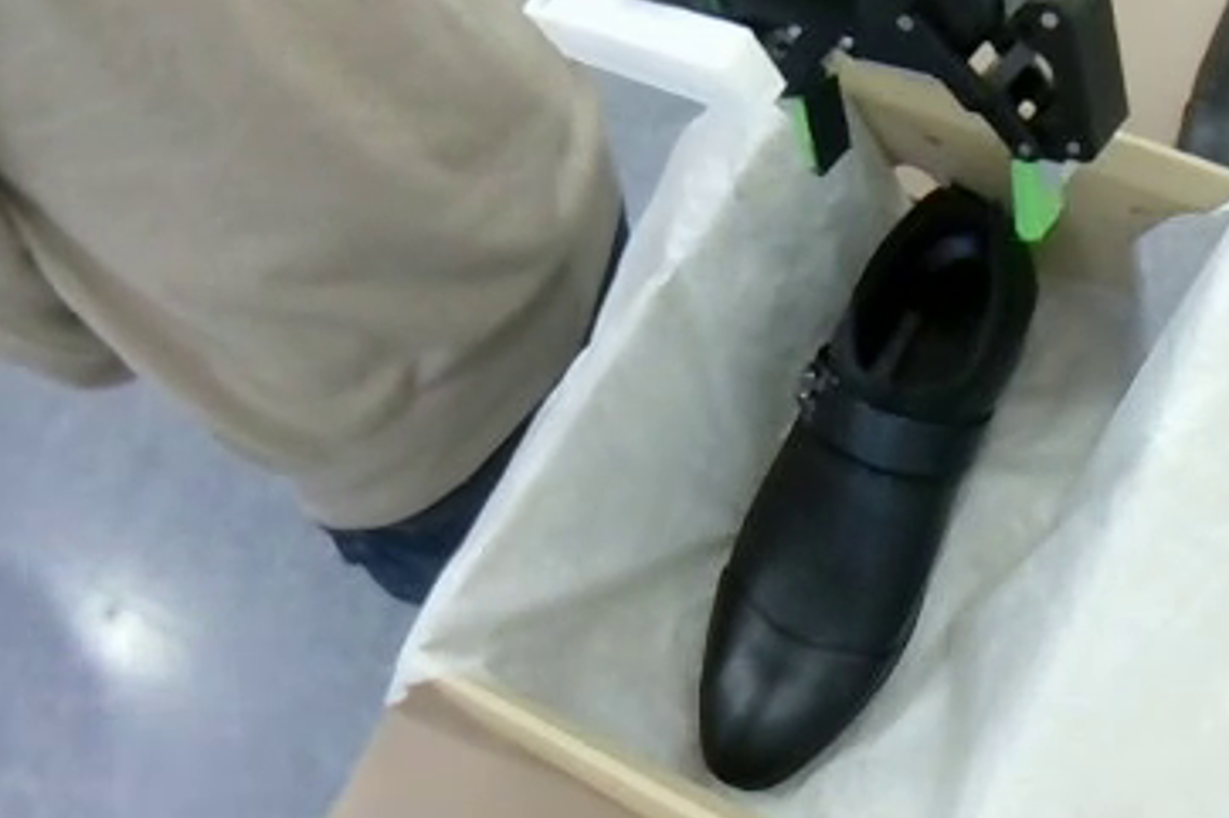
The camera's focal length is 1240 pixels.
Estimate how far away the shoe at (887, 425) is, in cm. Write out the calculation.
True span ≈ 26.8 cm
Opposite edges: (743, 786), (979, 197)
Apparent span = √((979 − 743)² + (786 − 197)²) = 635 px
Depth = focal length × true span / apparent span = 1240 × 26.8 / 635 = 52.3 cm
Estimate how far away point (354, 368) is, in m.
0.633
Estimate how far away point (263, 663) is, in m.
1.653
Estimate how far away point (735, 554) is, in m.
0.516
